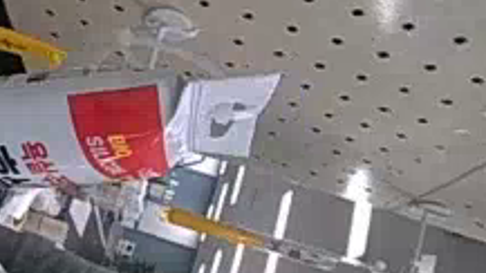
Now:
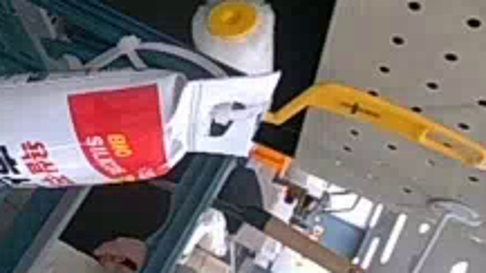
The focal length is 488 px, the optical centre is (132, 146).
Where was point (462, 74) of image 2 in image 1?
[95, 11]
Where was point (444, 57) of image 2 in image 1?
out of view
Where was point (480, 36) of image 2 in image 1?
out of view
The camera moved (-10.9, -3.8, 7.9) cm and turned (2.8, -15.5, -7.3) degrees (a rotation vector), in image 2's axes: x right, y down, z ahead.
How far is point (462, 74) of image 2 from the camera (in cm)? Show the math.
Match in image 1: (95, 11)
Lens distortion: small
With the camera's turn undone = (95, 11) rotated by (-2.8, 15.5, 7.3) degrees = (244, 39)
Shift in x = 244 - 462 = -218 px
Pixels from centre = 244 - 132 = 112 px
Depth = (focal length * move right - pixels from centre * move ahead) / shift = (488 * (-10.9) - 112 * 7.9) / (-218) = (-5319.2 - 884.8) / (-218) = -6204 / (-218) = 28.5 cm
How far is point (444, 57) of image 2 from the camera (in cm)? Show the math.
Match in image 1: out of view, so can't triangulate
Depth ≈ 27.4 cm
